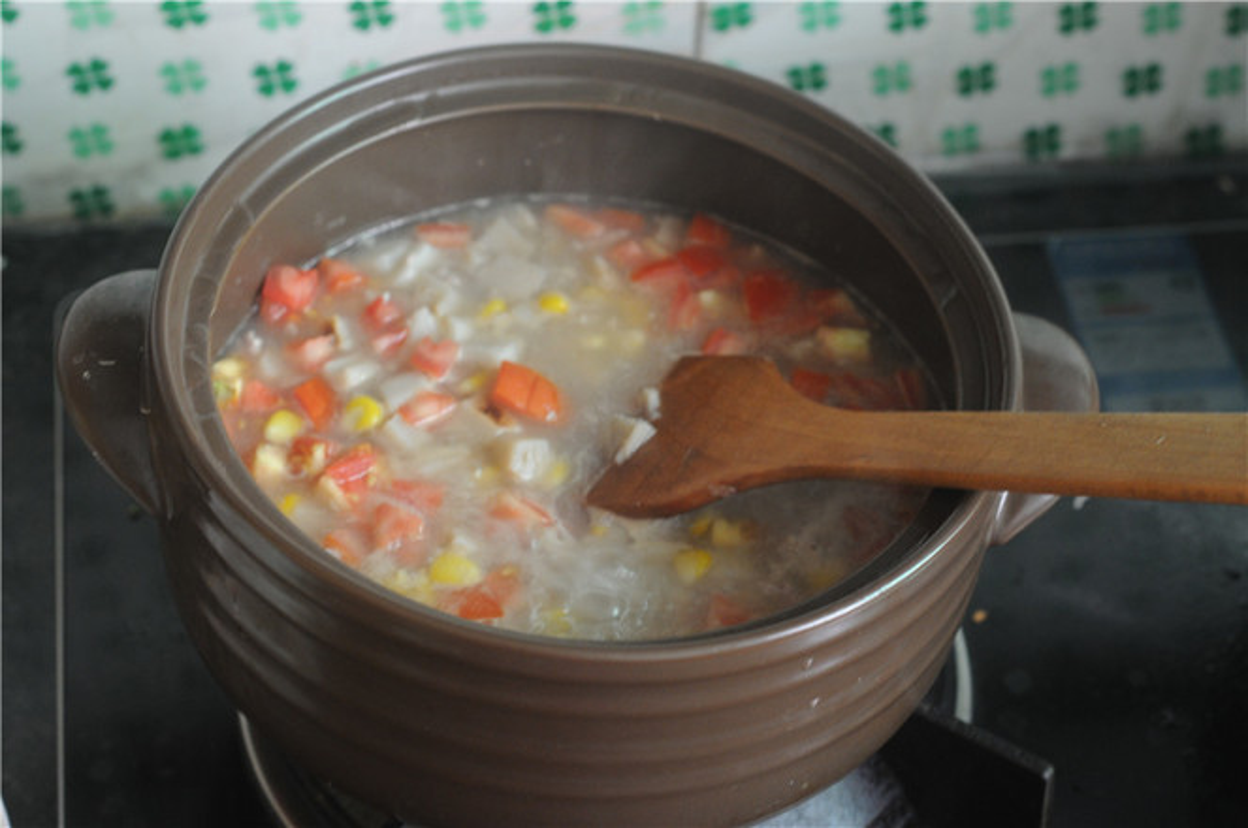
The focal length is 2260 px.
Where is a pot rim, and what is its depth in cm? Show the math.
Pixel: (496, 638)
Edge pixels: (157, 382), (1015, 405)
Apparent size = √((1015 - 157)² + (405 - 382)²) = 858 px
Physical size ≈ 20.6 cm
Depth = focal length · physical size / apparent size = 2260 · 20.6 / 858 = 54.3 cm
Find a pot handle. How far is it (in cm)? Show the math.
Pixel: (112, 379)
Edge pixels: (100, 281), (140, 505)
Apparent size = √((140 - 100)² + (505 - 281)²) = 228 px
Physical size ≈ 6.1 cm
Depth = focal length · physical size / apparent size = 2260 · 6.1 / 228 = 60.5 cm
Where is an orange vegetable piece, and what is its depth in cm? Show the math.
Pixel: (526, 394)
Edge pixels: (496, 377), (561, 413)
Apparent size = √((561 - 496)² + (413 - 377)²) = 74 px
Physical size ≈ 2.2 cm
Depth = focal length · physical size / apparent size = 2260 · 2.2 / 74 = 67.2 cm
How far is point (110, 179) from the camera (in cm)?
83.0
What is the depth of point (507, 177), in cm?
72.3
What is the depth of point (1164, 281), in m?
0.842
